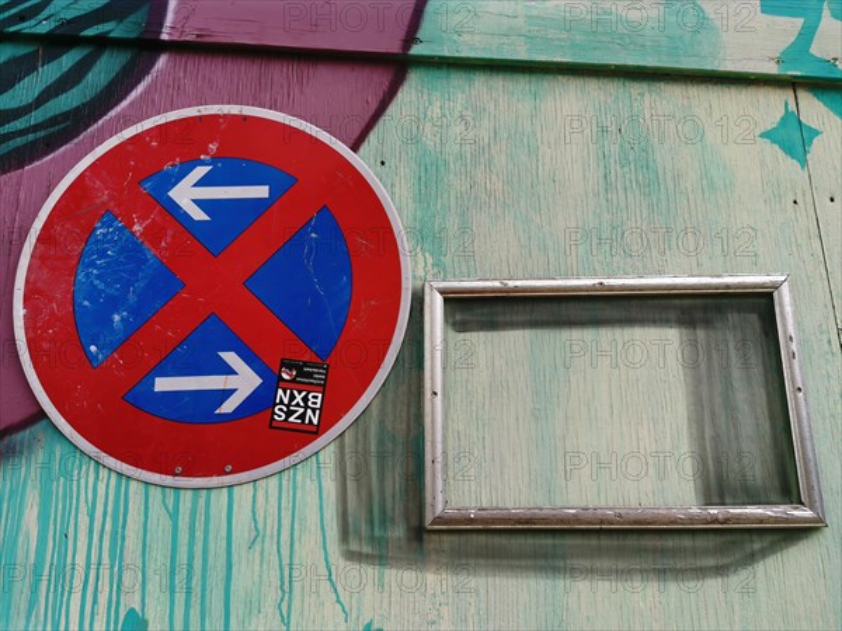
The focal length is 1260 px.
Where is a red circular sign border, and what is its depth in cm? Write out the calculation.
Location: (296, 453)
Edges: (49, 417), (381, 187)
Span in pixels = sqrt((381 - 49)^2 + (417 - 187)^2) = 404 px
Real span ≈ 60.3 cm
Distance from the camera = focal length * real span / span in pixels = 1260 * 60.3 / 404 = 188.1 cm
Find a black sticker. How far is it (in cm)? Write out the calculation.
Location: (299, 396)
Edges: (292, 431), (306, 362)
Span in pixels = sqrt((306 - 292)^2 + (431 - 362)^2) = 70 px
Real span ≈ 10.5 cm
Distance from the camera = focal length * real span / span in pixels = 1260 * 10.5 / 70 = 189.0 cm
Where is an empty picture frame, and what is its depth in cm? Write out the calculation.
Location: (615, 513)
Edges: (427, 401), (809, 426)
Span in pixels = sqrt((809 - 427)^2 + (426 - 401)^2) = 383 px
Real span ≈ 56.6 cm
Distance from the camera = focal length * real span / span in pixels = 1260 * 56.6 / 383 = 186.2 cm
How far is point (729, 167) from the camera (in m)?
2.042
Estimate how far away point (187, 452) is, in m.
1.870
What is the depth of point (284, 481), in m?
1.876
